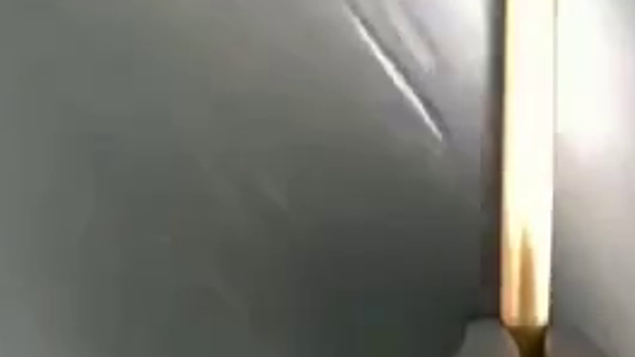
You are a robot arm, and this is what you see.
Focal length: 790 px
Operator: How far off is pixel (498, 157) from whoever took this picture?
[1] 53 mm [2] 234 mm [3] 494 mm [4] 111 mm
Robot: 4
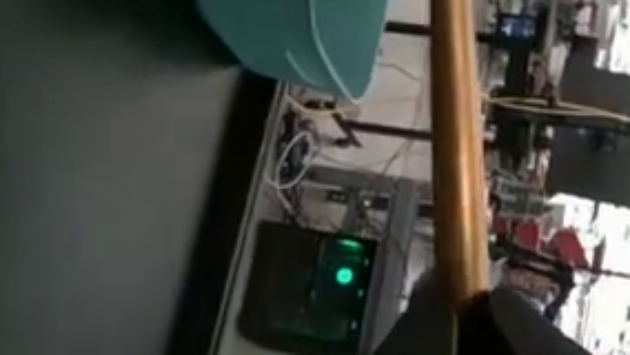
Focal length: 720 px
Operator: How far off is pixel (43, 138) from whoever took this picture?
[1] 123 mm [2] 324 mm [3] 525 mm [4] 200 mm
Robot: 2
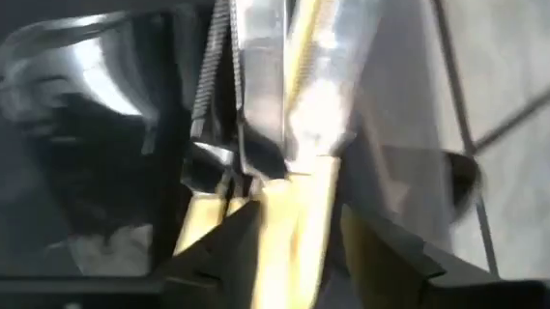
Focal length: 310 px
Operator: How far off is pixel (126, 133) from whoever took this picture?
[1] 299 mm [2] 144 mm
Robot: 2
